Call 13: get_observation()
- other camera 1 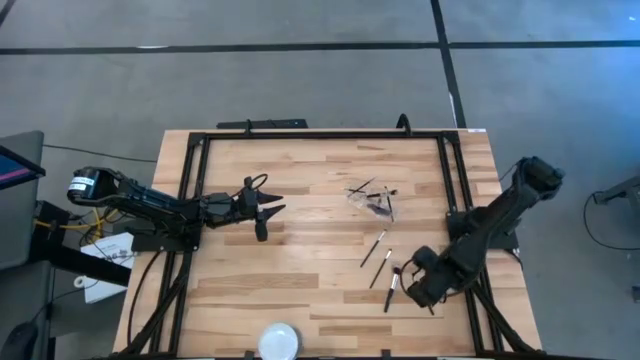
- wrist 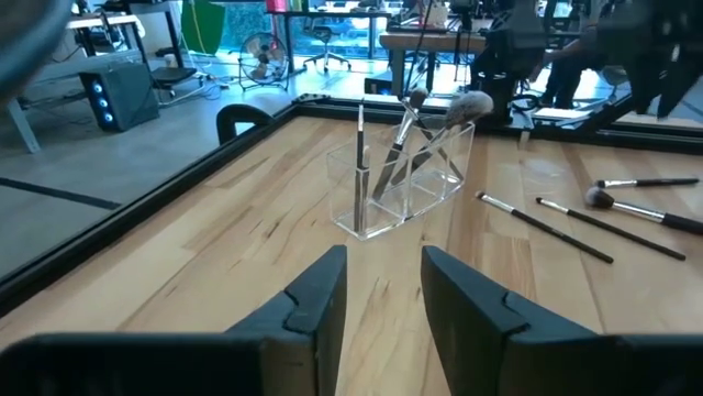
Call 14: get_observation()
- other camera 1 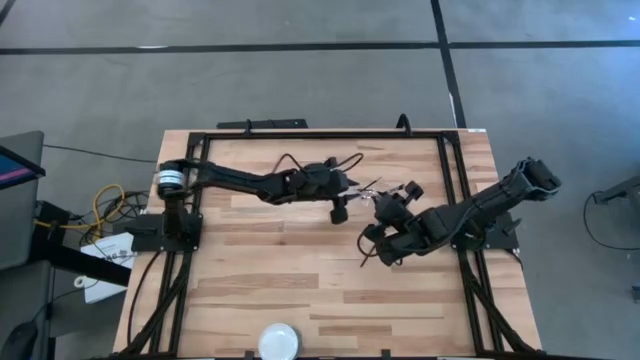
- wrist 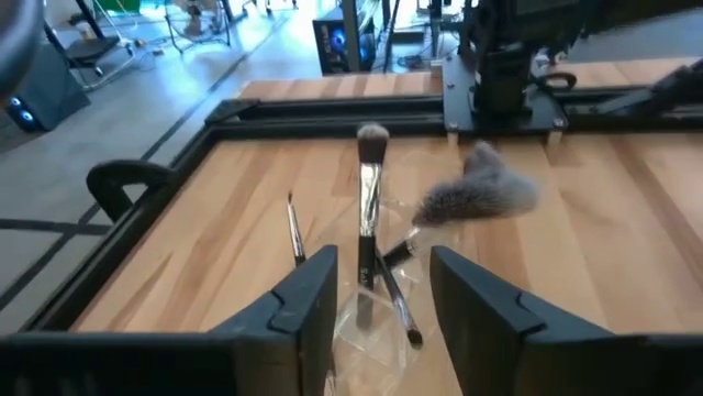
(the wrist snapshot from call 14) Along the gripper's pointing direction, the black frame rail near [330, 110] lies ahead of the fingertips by 15.7 inches.
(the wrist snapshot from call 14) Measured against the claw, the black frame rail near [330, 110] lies left.
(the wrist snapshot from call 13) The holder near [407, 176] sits 11.2 inches from the gripper's fingertips.
